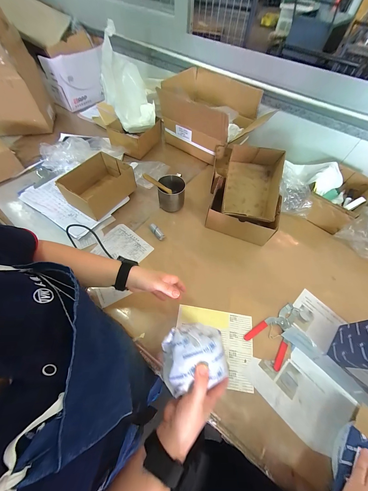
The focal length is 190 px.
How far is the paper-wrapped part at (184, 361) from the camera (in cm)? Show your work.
Edge pixels: (182, 324), (182, 395)
Real span parallel to the image plane ~ 12.3 cm
Apparent span = 395 - 324 = 71 px
Distance from the camera = focal length * real span / apparent span = 190 * 12.3 / 71 = 32.9 cm
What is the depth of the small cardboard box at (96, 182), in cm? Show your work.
Edge pixels: (71, 205), (124, 162)
Real span parallel to the image plane ~ 22.6 cm
Apparent span = sqrt((124 - 71)**2 + (205 - 162)**2) = 68 px
Distance from the camera = focal length * real span / apparent span = 190 * 22.6 / 68 = 63.1 cm
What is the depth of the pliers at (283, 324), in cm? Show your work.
Edge pixels: (291, 303), (276, 370)
Real span parallel to the image plane ~ 17.3 cm
Apparent span = sqrt((291 - 276)**2 + (370 - 303)**2) = 69 px
Distance from the camera = focal length * real span / apparent span = 190 * 17.3 / 69 = 47.6 cm
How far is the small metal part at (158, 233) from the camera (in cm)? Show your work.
Edge pixels: (150, 224), (163, 239)
Real span parallel to the image plane ~ 6.3 cm
Apparent span = sqrt((163 - 150)**2 + (239 - 224)**2) = 20 px
Distance from the camera = focal length * real span / apparent span = 190 * 6.3 / 20 = 59.9 cm
